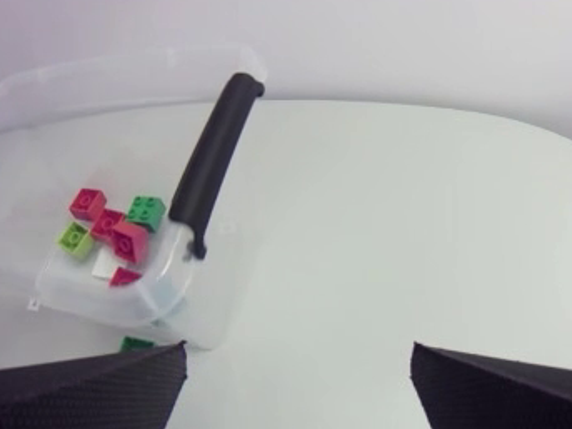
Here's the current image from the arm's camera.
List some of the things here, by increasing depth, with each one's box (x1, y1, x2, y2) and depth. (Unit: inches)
red toy brick: [70, 189, 107, 222], 14.0 in
lime green toy brick: [58, 222, 95, 260], 14.3 in
red toy brick: [90, 209, 125, 244], 14.6 in

